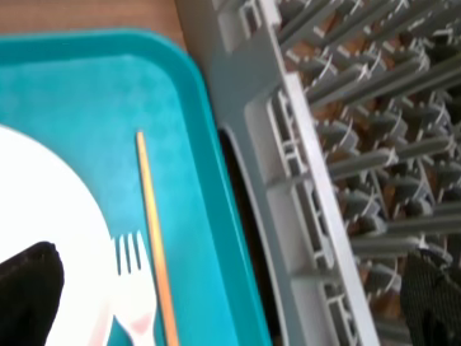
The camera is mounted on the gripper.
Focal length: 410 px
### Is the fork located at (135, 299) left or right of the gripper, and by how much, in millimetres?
left by 57 millimetres

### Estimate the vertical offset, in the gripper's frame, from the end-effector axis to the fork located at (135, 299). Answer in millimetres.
down by 129 millimetres

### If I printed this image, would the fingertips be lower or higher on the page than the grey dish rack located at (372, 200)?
lower

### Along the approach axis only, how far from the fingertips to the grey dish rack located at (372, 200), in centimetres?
16.9 centimetres

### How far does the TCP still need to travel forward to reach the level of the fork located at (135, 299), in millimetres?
99 millimetres

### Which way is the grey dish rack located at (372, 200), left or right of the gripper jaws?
right

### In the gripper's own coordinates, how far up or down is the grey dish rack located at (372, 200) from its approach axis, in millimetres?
down by 111 millimetres

